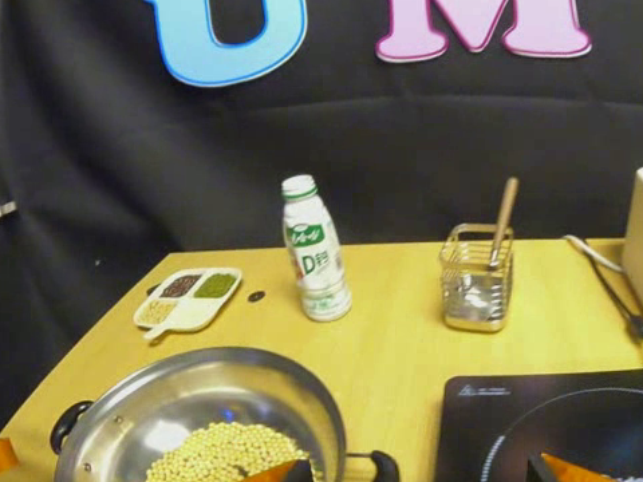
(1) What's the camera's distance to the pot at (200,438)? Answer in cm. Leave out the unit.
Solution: 38.0
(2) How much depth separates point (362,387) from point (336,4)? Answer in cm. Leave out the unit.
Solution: 22.8
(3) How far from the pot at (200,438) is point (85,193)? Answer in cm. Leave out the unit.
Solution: 80.2
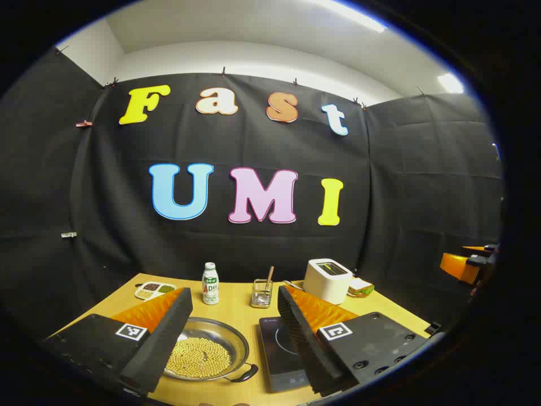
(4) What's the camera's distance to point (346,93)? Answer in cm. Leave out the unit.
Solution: 125.6
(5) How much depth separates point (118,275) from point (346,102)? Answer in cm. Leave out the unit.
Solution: 53.9
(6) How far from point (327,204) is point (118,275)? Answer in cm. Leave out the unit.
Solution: 135.2
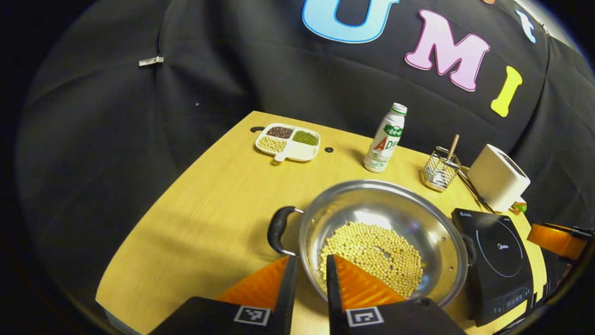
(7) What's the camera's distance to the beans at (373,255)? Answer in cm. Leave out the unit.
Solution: 29.0
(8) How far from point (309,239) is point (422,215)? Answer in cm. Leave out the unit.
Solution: 21.3
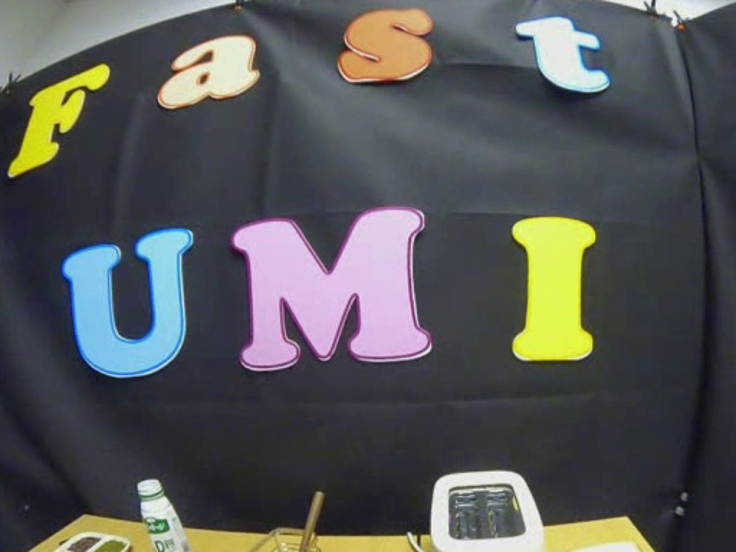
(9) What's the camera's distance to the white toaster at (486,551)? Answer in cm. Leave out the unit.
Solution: 37.6
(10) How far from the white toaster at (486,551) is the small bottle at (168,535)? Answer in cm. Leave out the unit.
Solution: 50.0
